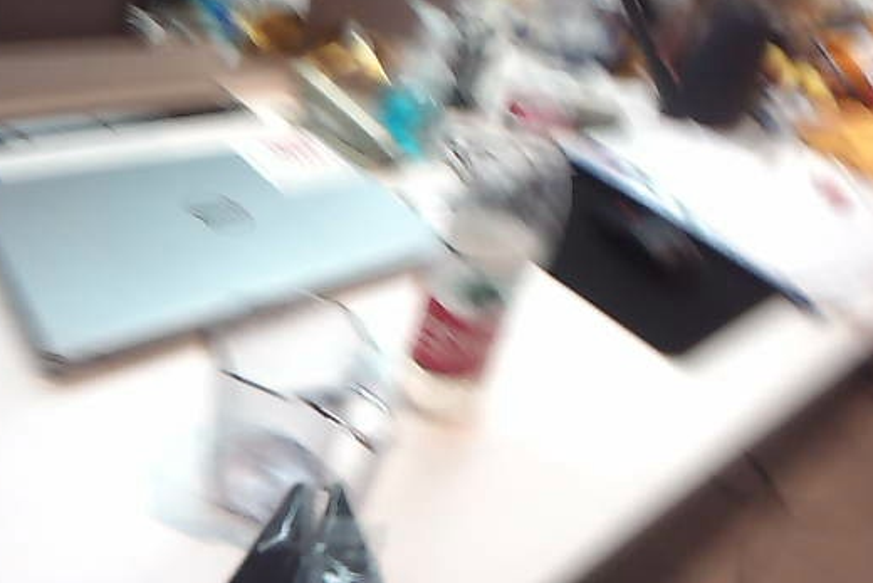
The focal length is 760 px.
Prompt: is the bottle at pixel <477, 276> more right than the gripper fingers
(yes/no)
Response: Yes.

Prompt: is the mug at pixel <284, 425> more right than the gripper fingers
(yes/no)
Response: No.

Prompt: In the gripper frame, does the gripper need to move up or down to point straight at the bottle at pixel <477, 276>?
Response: Down.

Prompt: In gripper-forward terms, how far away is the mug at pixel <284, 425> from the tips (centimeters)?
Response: About 19.7 centimeters.

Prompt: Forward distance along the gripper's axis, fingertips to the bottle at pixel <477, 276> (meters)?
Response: About 0.297 meters.

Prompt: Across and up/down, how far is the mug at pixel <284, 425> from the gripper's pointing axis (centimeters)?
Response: 4.3 centimeters left, 18.1 centimeters down.

